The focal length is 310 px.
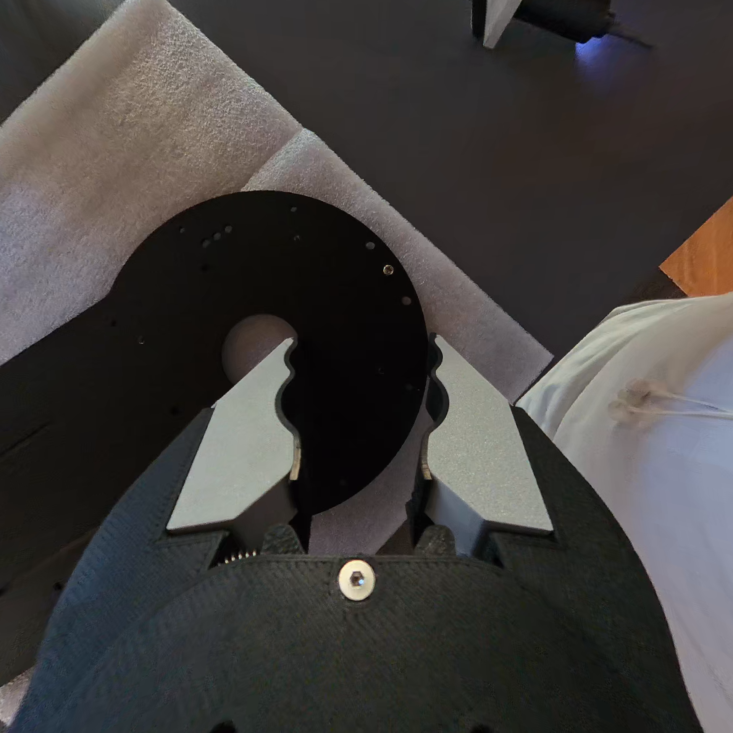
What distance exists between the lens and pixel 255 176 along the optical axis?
0.512 ft

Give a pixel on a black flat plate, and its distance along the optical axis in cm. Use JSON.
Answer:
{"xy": [317, 277], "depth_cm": 14.9}

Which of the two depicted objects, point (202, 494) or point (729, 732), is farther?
point (729, 732)

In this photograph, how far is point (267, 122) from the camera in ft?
0.517

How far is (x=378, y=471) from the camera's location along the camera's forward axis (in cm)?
14.7

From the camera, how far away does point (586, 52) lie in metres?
0.160

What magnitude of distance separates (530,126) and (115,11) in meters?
0.221

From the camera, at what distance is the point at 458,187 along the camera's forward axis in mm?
158

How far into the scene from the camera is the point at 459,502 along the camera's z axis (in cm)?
6.6

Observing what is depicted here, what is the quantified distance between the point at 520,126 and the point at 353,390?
161 millimetres

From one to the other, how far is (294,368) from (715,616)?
0.175 metres

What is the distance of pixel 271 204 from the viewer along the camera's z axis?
15.0 cm

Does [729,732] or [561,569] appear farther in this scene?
[729,732]

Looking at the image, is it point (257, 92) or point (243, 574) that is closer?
point (243, 574)

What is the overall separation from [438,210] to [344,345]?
8.5 centimetres

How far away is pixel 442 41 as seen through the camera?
160mm

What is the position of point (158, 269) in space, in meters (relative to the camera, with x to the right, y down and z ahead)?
(-0.101, -0.047, 0.149)

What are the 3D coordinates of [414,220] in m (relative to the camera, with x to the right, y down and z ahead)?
(0.024, -0.075, 0.158)
